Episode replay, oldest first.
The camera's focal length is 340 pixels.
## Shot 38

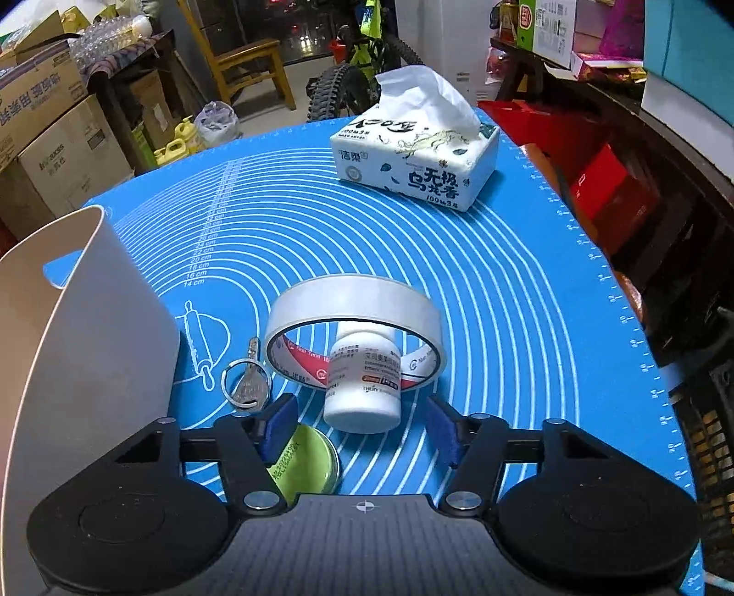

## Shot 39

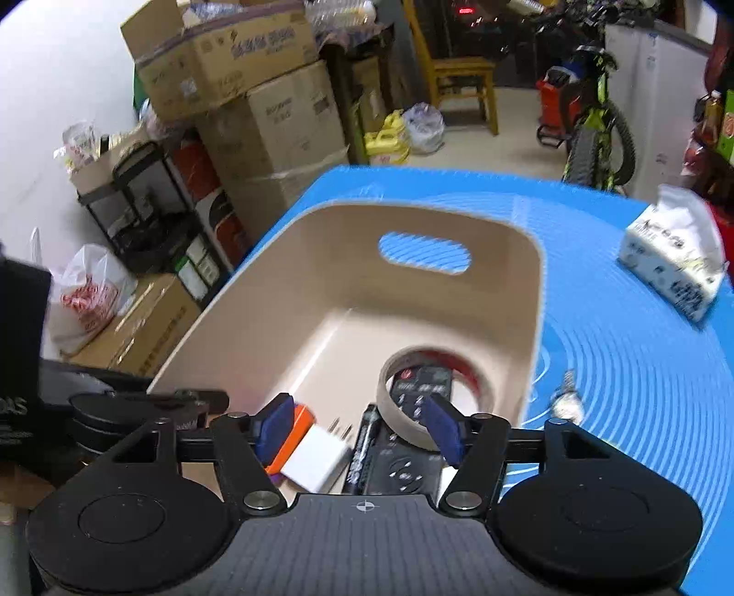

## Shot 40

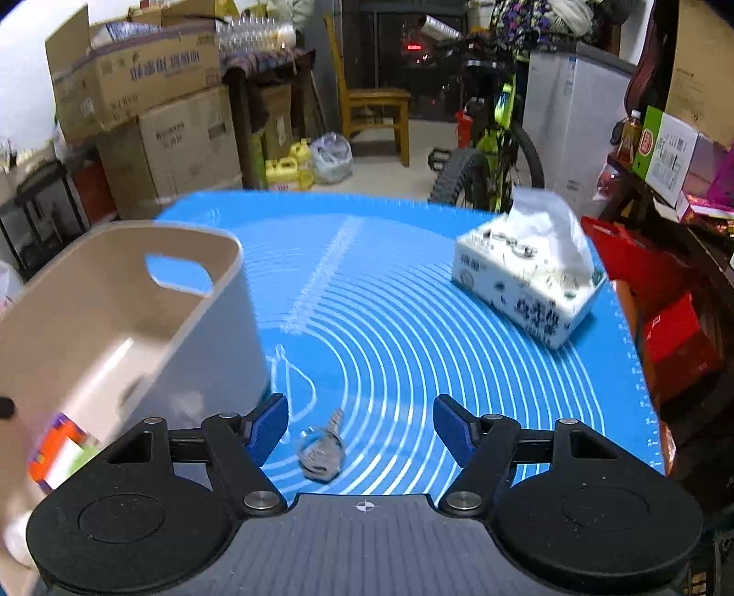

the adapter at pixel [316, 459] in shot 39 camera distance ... 23.7 cm
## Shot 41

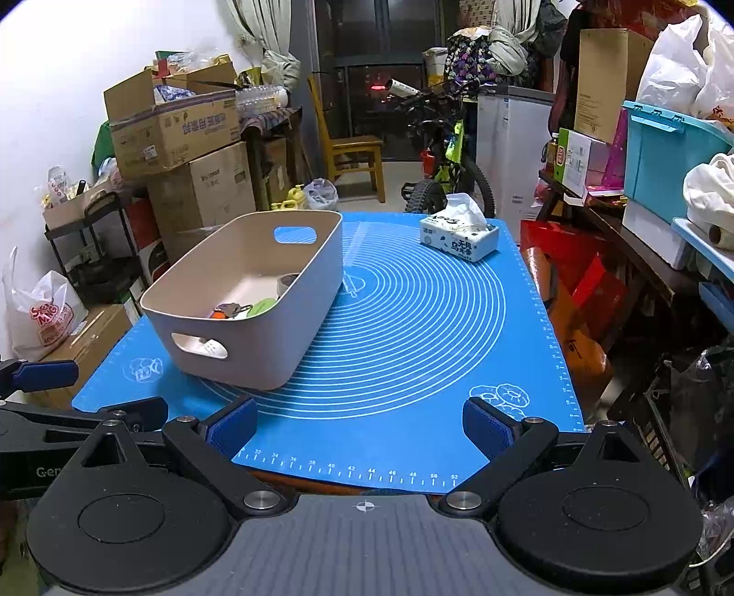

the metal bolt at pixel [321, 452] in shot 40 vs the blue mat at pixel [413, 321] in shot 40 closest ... the metal bolt
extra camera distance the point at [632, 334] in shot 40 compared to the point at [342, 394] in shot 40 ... 19.0 cm
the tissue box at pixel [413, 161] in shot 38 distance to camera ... 25.3 cm
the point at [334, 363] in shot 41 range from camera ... 42.6 cm
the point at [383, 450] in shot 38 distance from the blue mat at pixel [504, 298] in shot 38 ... 12.8 cm
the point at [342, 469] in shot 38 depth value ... 17.2 cm
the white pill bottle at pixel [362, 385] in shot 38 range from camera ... 15.4 cm
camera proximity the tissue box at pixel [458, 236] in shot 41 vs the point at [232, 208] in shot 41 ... the tissue box at pixel [458, 236] in shot 41
